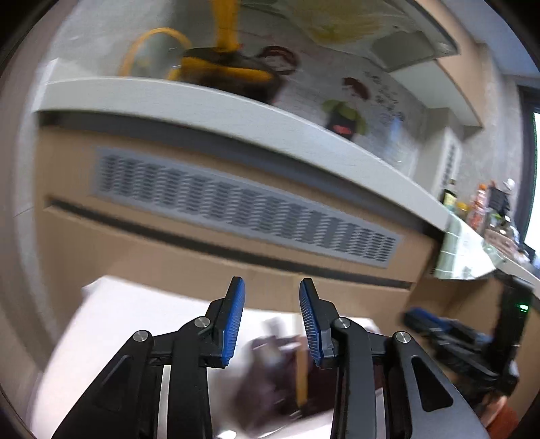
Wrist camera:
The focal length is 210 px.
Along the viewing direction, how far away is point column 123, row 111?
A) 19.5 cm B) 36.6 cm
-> A
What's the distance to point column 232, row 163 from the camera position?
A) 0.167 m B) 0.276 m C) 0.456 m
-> B
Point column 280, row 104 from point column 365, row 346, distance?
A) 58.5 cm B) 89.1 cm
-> B
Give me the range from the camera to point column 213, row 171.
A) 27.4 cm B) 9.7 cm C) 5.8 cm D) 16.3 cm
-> A
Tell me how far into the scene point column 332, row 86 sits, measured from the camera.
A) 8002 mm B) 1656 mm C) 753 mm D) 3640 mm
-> C
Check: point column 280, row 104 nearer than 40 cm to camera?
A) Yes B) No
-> B
